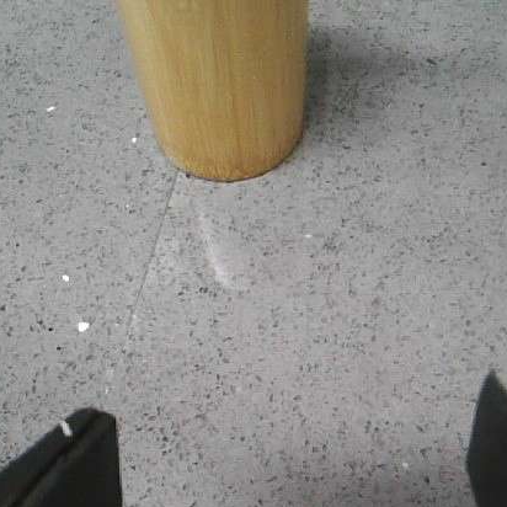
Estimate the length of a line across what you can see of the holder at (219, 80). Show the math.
Real size ≈ 7.5 cm
Edges: (143, 91), (304, 91)
Size in pixels = 304 - 143 = 161 px
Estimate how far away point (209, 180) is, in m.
0.31
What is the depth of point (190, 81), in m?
0.25
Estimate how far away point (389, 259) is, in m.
0.29
